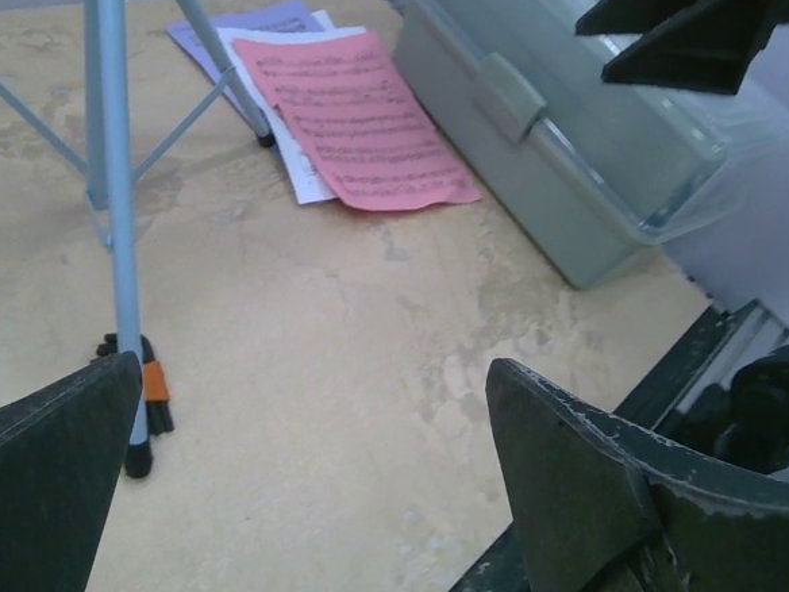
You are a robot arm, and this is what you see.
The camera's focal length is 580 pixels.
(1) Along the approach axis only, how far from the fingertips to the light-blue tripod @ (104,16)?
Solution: ~217 mm
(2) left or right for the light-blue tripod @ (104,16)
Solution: left
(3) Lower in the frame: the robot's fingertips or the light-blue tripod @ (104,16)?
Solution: the robot's fingertips
